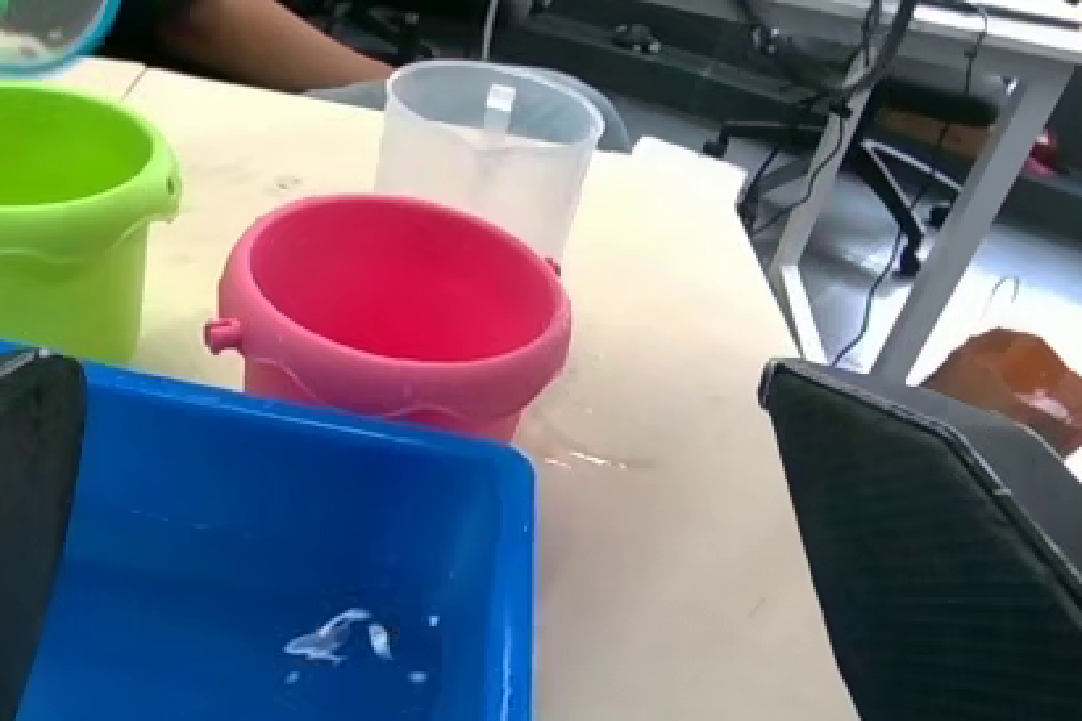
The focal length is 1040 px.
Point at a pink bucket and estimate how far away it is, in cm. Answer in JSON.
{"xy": [390, 306], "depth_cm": 37.7}
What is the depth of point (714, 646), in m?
0.321
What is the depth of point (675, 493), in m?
0.387
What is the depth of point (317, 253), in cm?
36.0
